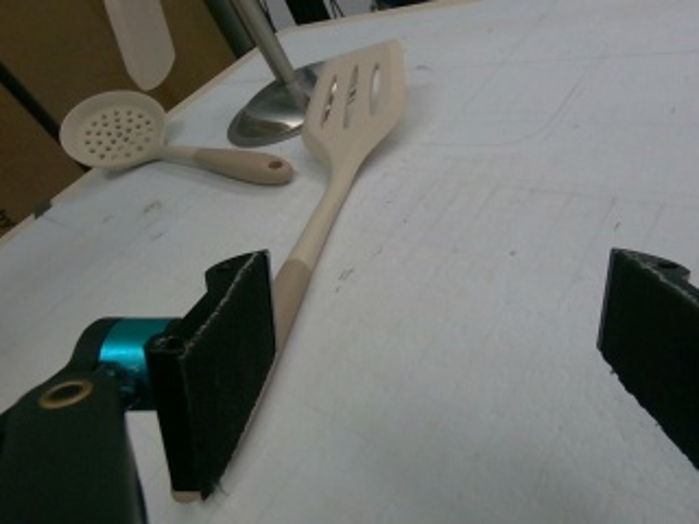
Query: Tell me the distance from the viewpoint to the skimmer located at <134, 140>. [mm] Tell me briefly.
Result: The skimmer located at <134, 140> lies at roughly 512 mm from the camera.
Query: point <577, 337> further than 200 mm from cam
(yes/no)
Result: no
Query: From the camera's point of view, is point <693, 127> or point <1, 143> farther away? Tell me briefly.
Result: Measured from the camera, the farther of point <1, 143> and point <693, 127> is point <1, 143>.
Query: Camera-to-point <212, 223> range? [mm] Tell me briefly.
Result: The camera sees point <212, 223> at a depth of 344 mm.
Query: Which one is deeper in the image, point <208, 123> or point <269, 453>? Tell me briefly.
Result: Between point <269, 453> and point <208, 123>, the one lying at greater depth is point <208, 123>.
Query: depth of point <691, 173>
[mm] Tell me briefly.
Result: The estimated depth of point <691, 173> from the camera is 193 mm.
